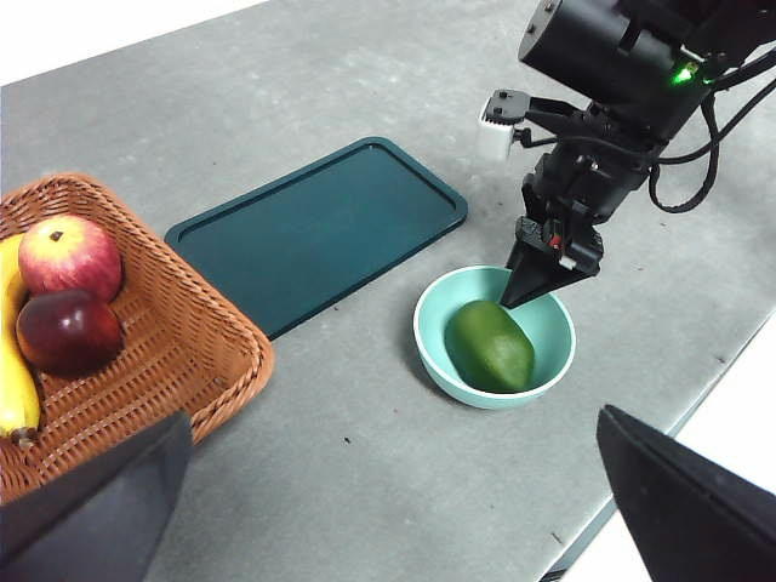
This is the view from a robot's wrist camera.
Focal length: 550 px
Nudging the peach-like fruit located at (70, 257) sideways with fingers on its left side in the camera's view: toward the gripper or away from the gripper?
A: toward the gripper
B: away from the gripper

A

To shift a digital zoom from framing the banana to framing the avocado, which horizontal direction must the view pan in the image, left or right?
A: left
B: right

B

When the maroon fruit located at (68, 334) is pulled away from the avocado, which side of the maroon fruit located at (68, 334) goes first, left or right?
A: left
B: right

A

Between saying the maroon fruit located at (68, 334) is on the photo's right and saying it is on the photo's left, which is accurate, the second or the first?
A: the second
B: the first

A

